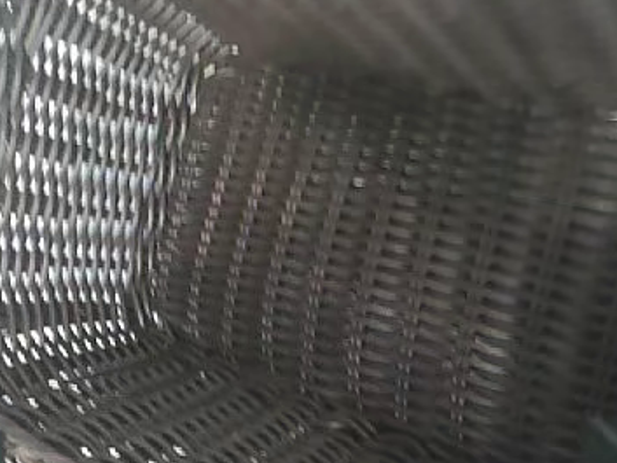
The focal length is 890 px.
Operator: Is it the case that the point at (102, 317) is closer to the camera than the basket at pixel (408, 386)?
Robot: No
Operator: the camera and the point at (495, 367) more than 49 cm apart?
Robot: No
